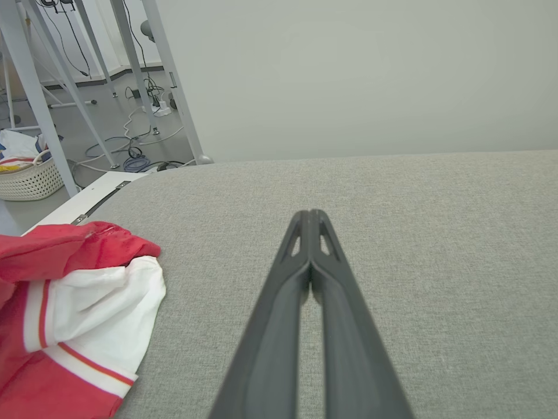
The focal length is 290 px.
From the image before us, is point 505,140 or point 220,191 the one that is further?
point 505,140

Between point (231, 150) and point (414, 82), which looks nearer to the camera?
point (414, 82)

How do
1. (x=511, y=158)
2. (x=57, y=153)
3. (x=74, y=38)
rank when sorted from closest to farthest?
(x=511, y=158) < (x=57, y=153) < (x=74, y=38)

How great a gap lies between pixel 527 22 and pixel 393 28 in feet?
0.787

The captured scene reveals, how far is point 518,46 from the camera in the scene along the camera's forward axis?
18.89 inches

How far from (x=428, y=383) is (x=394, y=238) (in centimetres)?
13.3

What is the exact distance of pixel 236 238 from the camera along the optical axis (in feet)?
1.052

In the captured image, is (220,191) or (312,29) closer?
(220,191)

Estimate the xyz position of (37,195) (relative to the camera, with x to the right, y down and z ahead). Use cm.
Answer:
(-95.1, -5.4, 115.0)

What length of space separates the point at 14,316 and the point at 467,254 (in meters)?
0.361

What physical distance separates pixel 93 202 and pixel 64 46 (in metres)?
2.196

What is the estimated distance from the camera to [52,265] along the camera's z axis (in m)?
0.202

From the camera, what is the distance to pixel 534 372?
0.181 m

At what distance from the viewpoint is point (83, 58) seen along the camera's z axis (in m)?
2.227

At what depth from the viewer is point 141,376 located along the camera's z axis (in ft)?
0.737

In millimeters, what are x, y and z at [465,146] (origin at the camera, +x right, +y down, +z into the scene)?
(435, -146, 623)

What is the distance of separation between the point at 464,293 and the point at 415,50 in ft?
1.600

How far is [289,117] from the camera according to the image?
651 mm

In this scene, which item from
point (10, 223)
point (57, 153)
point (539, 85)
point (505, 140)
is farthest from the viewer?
point (10, 223)

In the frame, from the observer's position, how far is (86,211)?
0.757 meters

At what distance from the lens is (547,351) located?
0.616 feet

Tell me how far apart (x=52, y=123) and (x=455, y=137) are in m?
1.170

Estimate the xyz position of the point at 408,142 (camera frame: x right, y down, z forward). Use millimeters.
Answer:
(304, -157, 642)
